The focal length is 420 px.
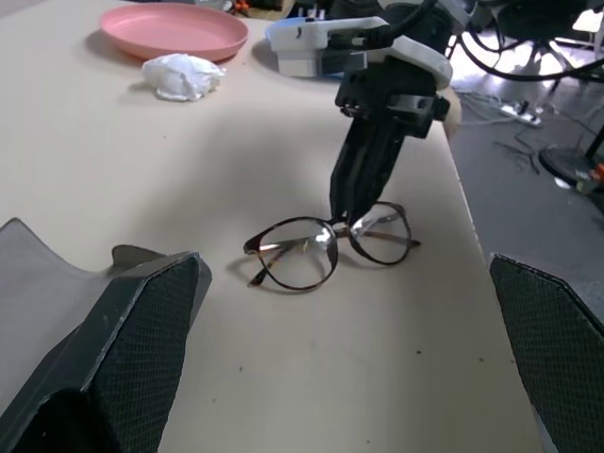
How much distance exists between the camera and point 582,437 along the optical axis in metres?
0.068

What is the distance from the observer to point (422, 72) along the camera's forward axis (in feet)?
0.803

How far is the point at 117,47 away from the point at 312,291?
458 millimetres

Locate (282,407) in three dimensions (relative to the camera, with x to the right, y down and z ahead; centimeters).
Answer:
(-1.0, 8.7, 20.0)

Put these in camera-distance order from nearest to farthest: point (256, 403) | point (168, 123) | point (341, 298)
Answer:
point (256, 403)
point (341, 298)
point (168, 123)

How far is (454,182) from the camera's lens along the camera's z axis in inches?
14.99

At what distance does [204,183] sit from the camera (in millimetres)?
333

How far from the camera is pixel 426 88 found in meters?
0.247

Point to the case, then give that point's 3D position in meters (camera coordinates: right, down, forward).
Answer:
(29, 324), at (-0.141, 0.051, 0.215)

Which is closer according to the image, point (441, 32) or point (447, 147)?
point (441, 32)

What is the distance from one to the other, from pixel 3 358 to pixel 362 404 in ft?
0.575

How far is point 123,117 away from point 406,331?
1.070 ft

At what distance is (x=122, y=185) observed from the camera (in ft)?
1.043

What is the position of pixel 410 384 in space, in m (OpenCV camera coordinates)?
(0.057, 0.083, 0.218)

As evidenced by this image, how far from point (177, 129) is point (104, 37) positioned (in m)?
0.270

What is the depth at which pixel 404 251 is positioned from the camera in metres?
0.297

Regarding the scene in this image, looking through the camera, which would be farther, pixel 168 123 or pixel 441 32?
pixel 168 123

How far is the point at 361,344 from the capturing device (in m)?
0.234
